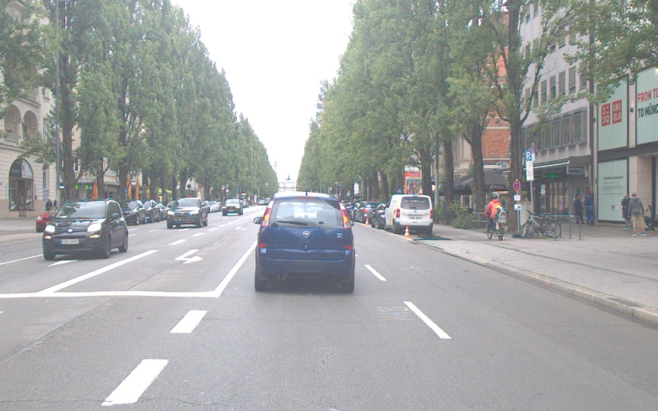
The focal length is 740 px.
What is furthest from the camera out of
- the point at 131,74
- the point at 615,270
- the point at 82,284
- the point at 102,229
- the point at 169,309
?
the point at 131,74

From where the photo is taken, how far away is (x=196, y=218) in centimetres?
4068

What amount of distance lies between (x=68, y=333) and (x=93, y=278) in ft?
20.1

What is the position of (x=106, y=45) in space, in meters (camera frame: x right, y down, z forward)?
(-18.95, -13.01, 62.14)

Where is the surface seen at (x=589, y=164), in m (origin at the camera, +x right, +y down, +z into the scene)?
(14.98, -2.23, 42.67)

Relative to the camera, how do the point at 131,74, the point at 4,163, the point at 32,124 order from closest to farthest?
1. the point at 4,163
2. the point at 32,124
3. the point at 131,74

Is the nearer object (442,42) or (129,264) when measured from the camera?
(129,264)

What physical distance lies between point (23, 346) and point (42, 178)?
61468 millimetres

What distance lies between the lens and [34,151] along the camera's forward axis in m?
51.9

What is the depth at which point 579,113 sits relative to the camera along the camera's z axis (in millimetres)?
44451

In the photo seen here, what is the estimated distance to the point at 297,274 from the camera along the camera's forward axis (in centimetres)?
1133

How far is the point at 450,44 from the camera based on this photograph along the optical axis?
4207 centimetres

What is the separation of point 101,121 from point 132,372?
1986 inches

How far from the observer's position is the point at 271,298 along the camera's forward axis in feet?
37.7

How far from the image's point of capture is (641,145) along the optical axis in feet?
122

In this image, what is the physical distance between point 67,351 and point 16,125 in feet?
189

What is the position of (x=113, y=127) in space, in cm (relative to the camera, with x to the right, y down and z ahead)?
(-1799, -619, 6079)

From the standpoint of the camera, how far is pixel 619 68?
17.4 metres

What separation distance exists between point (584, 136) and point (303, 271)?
36.6m

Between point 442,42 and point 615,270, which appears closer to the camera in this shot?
point 615,270

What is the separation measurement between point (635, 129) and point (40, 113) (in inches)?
1916

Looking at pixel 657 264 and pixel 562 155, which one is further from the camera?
pixel 562 155

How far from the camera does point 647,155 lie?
3747 centimetres
